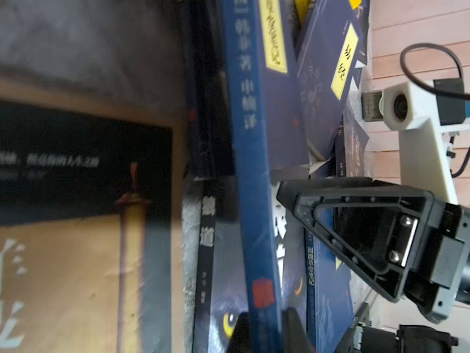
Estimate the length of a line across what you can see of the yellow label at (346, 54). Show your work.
Real span ≈ 9.2 cm
Edges: (335, 95), (354, 30)
Span in pixels = √((354 − 335)² + (95 − 30)²) = 68 px
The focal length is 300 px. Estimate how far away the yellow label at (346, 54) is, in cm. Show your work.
Distance from the camera = focal length × real span / span in pixels = 300 × 9.2 / 68 = 40.6 cm
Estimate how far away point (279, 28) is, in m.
0.26
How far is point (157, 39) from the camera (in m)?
0.16
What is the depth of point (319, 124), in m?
0.35
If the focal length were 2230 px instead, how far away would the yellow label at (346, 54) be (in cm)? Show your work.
Distance from the camera = focal length × real span / span in pixels = 2230 × 9.2 / 68 = 301.7 cm
